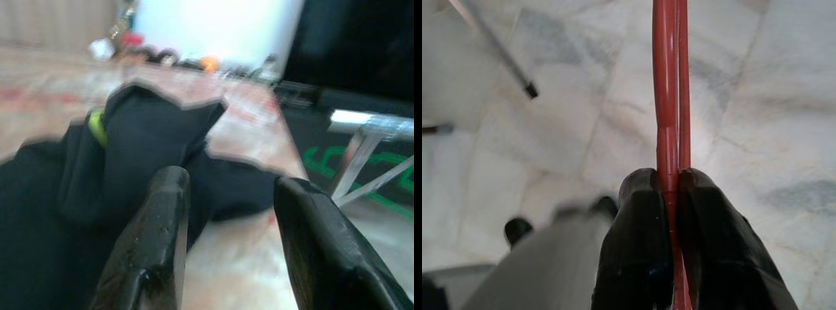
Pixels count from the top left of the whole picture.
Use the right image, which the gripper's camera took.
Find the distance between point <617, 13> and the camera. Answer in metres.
Looks like 0.637 metres.
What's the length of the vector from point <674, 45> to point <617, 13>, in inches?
Roughly 24.8 inches.
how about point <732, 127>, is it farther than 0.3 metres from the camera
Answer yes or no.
Yes.
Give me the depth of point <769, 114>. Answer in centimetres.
About 62.2 centimetres from the camera.
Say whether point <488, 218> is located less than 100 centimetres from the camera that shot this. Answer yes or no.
Yes.
